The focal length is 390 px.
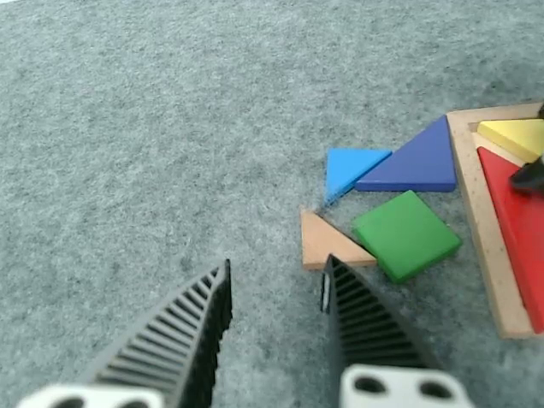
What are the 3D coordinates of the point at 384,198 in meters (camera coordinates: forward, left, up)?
(0.192, -0.055, 0.003)

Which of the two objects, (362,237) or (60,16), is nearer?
(362,237)

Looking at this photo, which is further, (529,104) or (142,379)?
(529,104)

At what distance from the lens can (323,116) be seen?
0.221 m

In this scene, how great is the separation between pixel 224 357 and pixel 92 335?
0.188 feet

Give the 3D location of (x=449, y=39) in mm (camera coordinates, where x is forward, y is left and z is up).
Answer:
(242, -109, 101)

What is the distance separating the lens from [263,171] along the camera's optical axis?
0.662ft

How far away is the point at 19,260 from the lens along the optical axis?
7.39 inches

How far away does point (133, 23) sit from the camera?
0.276 metres

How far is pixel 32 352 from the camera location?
6.52 inches

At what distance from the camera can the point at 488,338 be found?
0.158 meters

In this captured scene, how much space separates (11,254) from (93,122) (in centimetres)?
8.4

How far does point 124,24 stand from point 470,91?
23.4 centimetres

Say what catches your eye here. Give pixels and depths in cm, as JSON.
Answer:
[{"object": "tray", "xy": [477, 214], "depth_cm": 17.9}]

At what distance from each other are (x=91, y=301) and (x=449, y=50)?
0.789 ft

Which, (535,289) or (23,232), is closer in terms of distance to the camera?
(535,289)

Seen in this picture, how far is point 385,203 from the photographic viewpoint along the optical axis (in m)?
0.179

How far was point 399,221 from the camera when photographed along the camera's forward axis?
17.5 cm
